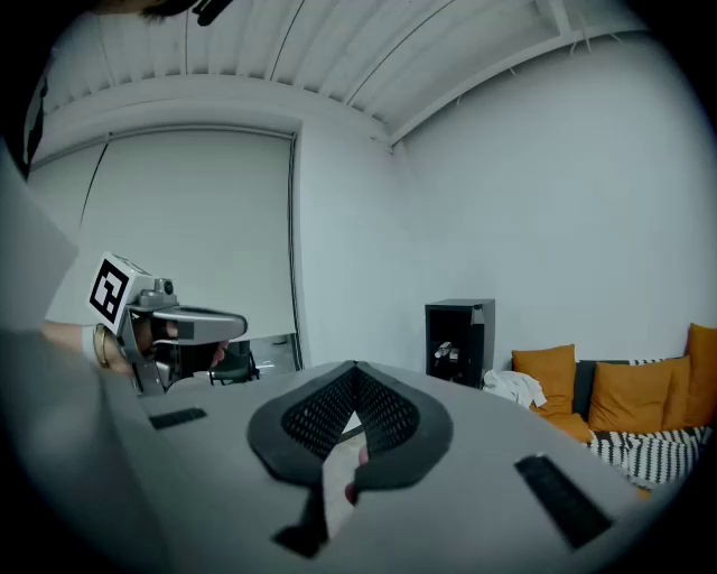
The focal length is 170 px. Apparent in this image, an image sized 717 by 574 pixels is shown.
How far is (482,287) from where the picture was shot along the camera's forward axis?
108.1 centimetres

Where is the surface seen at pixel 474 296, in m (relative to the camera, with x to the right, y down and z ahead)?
(0.869, 0.115, 1.132)

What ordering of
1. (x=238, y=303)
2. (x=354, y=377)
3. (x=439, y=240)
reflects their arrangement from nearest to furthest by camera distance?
(x=354, y=377), (x=238, y=303), (x=439, y=240)

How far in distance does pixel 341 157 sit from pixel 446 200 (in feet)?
3.19

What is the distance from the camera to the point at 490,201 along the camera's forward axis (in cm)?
97.4

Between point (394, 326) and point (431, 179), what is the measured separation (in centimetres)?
137.5

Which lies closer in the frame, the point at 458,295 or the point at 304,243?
the point at 304,243

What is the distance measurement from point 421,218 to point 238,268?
5.163 feet

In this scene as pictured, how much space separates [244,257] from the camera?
103.5 centimetres

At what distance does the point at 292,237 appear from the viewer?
1.18 m

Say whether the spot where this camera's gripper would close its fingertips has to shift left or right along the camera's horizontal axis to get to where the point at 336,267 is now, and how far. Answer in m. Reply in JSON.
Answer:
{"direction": "left", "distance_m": 0.148}

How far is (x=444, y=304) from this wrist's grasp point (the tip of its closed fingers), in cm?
109.2

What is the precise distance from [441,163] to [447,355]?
1.60 meters

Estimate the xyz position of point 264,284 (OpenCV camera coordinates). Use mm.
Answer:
(-656, 20, 1092)

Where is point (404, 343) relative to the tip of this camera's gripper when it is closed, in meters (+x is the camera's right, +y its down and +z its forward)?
(0.424, 0.513, 1.353)

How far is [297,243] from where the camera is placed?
1091mm

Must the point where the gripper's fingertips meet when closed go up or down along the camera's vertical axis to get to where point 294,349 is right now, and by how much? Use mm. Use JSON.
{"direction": "down", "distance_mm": 467}

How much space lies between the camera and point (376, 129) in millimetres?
1433

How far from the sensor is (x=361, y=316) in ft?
4.05

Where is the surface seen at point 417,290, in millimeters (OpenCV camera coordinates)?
(537, 88, 1513)

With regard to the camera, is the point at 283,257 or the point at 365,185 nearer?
the point at 283,257

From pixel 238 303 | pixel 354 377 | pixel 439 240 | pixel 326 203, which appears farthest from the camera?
pixel 439 240

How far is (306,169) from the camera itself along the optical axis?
42.63 inches

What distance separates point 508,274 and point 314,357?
4.578 ft

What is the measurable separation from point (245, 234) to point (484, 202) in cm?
173.7

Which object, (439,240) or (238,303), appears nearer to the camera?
(238,303)

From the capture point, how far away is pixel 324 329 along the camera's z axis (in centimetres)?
106.7
